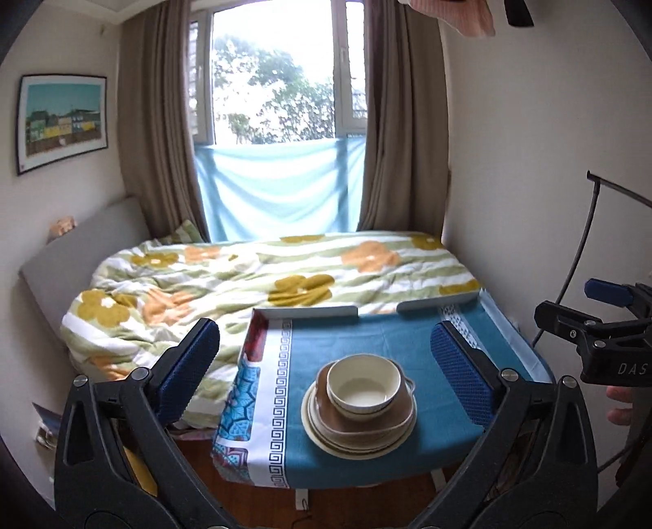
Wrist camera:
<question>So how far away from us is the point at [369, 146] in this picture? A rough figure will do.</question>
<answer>Its depth is about 5 ft.</answer>
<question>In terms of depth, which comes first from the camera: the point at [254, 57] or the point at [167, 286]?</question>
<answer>I'd say the point at [167, 286].</answer>
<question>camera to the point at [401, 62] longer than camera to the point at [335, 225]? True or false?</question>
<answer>false</answer>
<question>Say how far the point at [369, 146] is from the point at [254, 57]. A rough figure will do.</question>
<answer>Around 3 ft.</answer>
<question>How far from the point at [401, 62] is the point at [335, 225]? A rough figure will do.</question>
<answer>Roughly 4 ft in a straight line.</answer>
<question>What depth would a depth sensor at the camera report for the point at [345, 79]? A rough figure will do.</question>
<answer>5 ft from the camera.</answer>
